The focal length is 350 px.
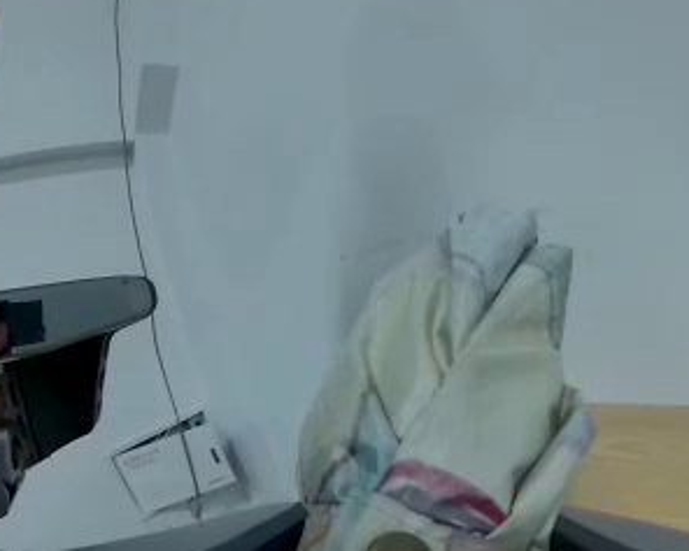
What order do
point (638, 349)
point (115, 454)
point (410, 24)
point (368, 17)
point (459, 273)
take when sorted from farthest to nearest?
1. point (115, 454)
2. point (368, 17)
3. point (410, 24)
4. point (638, 349)
5. point (459, 273)

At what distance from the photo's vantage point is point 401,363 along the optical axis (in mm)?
92

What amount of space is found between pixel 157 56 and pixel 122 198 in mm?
395

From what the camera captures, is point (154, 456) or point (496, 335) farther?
point (154, 456)

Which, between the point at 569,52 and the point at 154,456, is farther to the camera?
the point at 154,456

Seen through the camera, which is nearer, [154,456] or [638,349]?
[638,349]

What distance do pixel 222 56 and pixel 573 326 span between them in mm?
876

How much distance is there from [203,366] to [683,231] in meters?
1.156

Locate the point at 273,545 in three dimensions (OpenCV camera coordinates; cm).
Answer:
(-2.0, 6.3, 7.0)

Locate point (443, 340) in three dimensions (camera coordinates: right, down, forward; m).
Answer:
(0.027, 0.018, 0.092)

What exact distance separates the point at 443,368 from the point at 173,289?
1.102 meters

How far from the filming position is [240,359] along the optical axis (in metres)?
0.950

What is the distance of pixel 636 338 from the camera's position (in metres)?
0.290

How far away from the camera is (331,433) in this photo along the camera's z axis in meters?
0.086

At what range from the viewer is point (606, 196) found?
297 millimetres

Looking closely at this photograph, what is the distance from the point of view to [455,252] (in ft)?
0.349

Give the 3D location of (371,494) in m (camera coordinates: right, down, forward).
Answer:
(0.005, 0.049, 0.069)

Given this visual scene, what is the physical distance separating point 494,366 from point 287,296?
0.670m

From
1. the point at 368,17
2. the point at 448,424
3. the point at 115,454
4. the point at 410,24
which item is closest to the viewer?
the point at 448,424

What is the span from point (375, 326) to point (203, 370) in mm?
1093

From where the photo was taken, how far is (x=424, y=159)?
44.9 cm

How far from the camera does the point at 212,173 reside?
0.858 meters

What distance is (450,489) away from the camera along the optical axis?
0.065m
